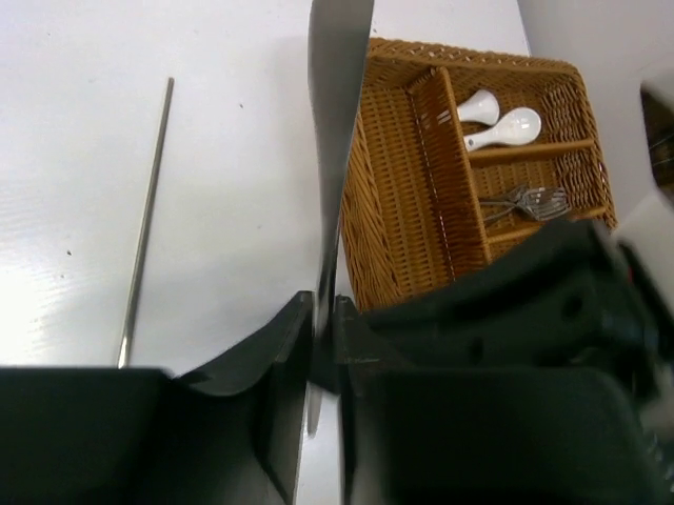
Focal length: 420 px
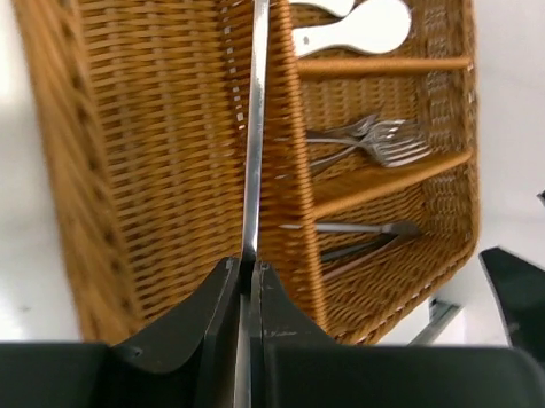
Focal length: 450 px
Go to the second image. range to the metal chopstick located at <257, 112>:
139 millimetres.
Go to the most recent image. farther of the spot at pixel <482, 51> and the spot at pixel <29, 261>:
The spot at pixel <482, 51>.
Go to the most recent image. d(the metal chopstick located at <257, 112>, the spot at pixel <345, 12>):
246 millimetres.
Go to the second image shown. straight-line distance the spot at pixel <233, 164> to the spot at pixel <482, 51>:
366 millimetres.
